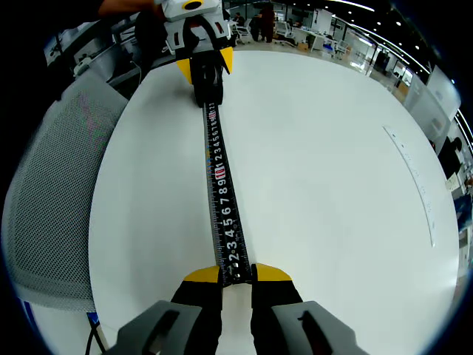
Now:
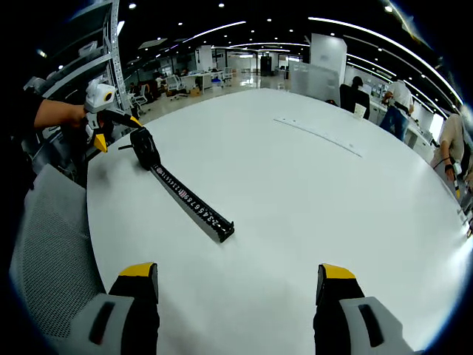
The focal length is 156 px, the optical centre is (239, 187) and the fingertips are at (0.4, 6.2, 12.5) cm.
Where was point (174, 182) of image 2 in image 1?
[218, 134]
